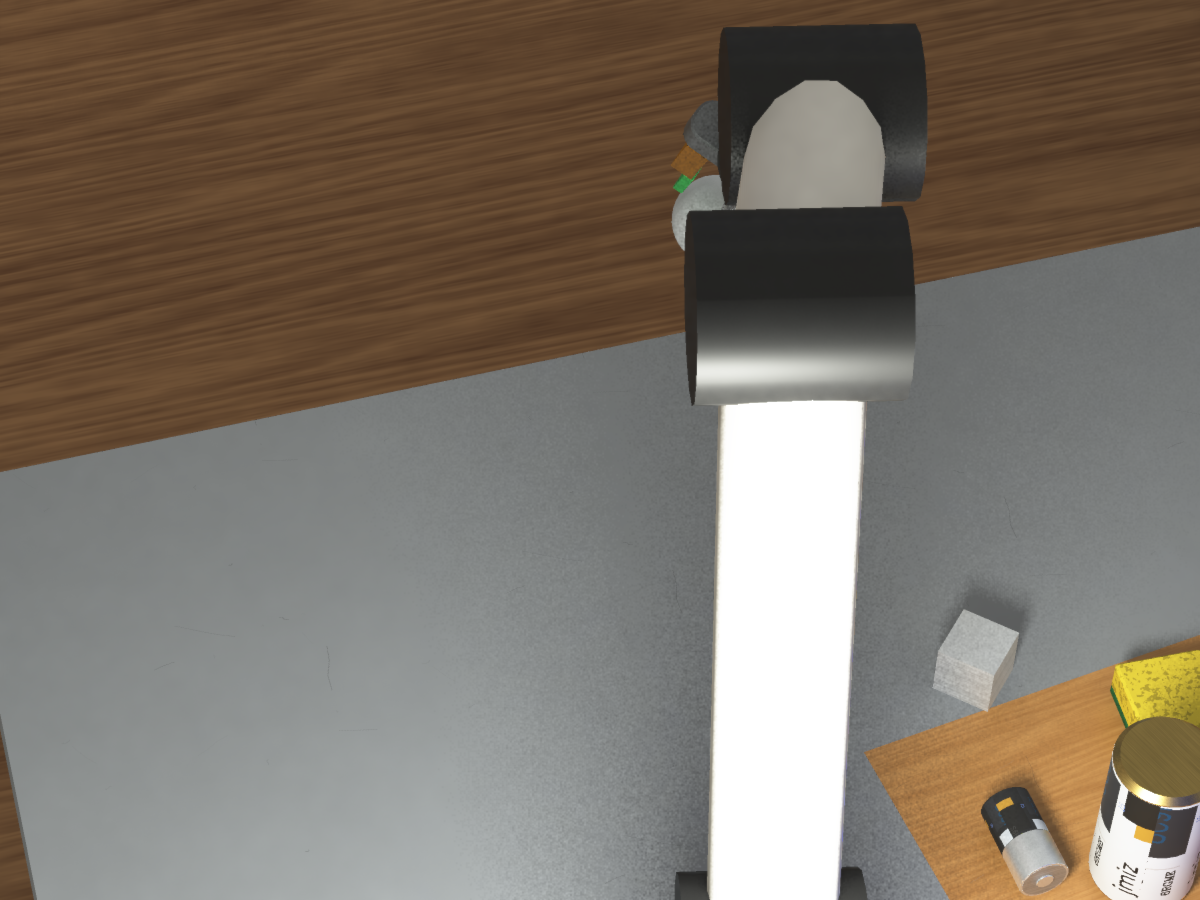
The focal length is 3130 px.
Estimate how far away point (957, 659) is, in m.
2.026
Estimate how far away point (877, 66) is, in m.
1.589
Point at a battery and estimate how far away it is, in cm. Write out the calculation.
Location: (1024, 841)
Endpoints: (1001, 852), (1047, 829)
Size in pixels = √((1047 − 1001)² + (852 − 829)²) = 51 px
Real size ≈ 3.2 cm
Depth = focal length × real size / size in pixels = 3130 × 3.2 / 51 = 196.4 cm
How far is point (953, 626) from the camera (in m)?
2.044
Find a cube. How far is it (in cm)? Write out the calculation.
Location: (975, 660)
Endpoints: (959, 698), (992, 621)
Size in pixels = √((992 − 959)² + (698 − 621)²) = 84 px
Real size ≈ 5.5 cm
Depth = focal length × real size / size in pixels = 3130 × 5.5 / 84 = 204.9 cm
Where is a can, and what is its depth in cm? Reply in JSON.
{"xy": [1149, 813], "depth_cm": 186.8}
